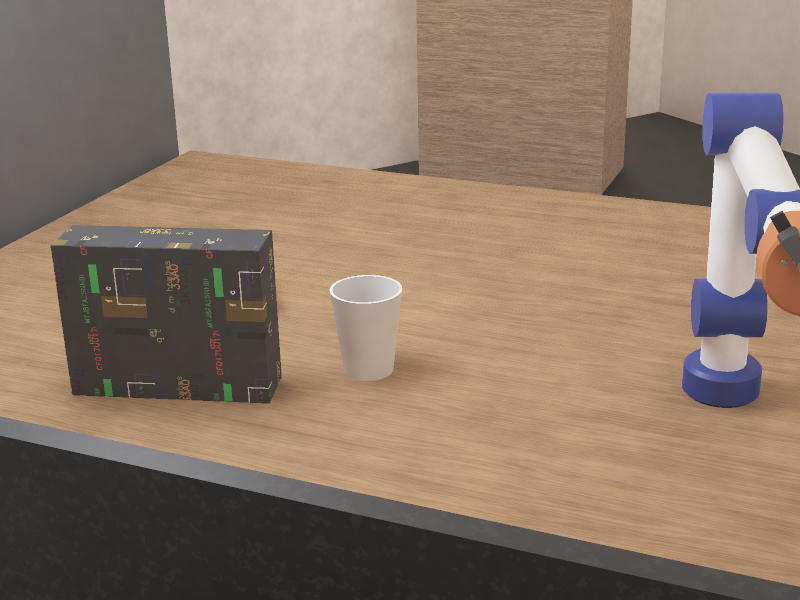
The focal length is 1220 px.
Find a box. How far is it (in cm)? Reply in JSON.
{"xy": [169, 312], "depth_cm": 124.4}
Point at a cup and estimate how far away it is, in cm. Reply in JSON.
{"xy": [367, 324], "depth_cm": 127.9}
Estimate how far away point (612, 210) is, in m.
1.798
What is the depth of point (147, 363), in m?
1.271
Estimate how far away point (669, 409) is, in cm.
124.5
